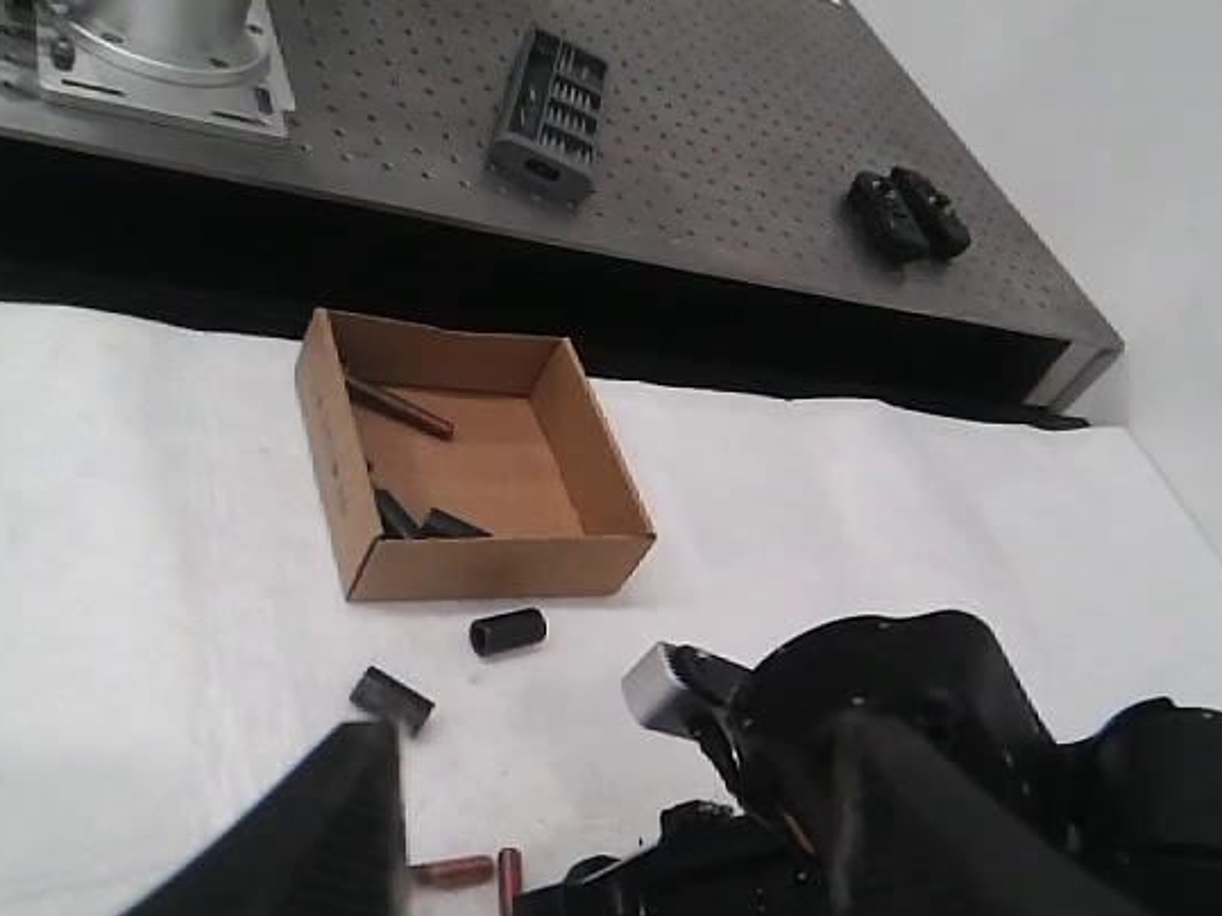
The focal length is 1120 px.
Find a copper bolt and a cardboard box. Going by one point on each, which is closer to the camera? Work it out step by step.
Copper bolt: at (470, 871), depth ≈ 45.0 cm
Cardboard box: at (529, 465), depth ≈ 63.0 cm
Compare the depths: 45.0 < 63.0
Answer: copper bolt
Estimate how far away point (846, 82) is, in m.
1.114
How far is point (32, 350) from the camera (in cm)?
53.6
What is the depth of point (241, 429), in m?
0.559
